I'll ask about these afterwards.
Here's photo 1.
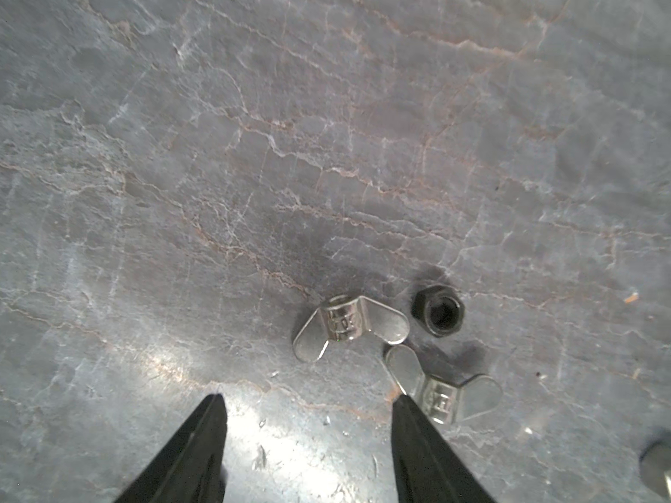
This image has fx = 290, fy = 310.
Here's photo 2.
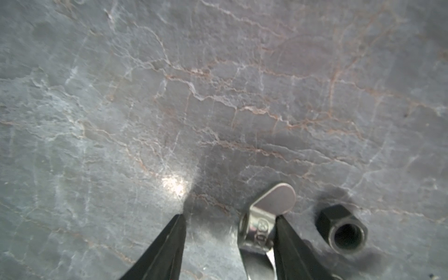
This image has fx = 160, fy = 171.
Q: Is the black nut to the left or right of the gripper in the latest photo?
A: right
